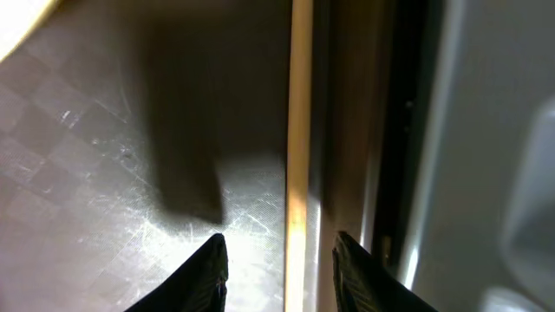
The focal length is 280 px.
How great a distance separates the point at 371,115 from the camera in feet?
0.322

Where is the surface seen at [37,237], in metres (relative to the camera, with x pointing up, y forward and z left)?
(-0.029, 0.097, 0.083)

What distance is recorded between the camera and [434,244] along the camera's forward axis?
0.241 ft

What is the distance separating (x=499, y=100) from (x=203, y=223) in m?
0.095

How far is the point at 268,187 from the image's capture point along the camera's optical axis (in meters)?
0.105

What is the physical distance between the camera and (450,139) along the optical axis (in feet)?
0.218

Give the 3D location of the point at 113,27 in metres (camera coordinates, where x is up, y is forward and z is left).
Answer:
(0.037, 0.082, 0.047)

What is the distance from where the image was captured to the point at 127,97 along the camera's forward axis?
88 mm

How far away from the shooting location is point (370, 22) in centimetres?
8.9

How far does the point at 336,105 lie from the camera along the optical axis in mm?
98

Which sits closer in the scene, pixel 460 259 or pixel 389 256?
pixel 460 259

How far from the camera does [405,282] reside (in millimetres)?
86

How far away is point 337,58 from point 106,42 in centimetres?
7.2

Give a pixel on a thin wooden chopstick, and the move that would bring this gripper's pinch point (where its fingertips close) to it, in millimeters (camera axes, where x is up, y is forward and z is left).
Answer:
(298, 130), offset (43, 4, -9)

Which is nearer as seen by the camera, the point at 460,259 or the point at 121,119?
the point at 460,259

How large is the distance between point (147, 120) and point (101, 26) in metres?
0.030

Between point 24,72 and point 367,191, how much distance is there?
0.383ft
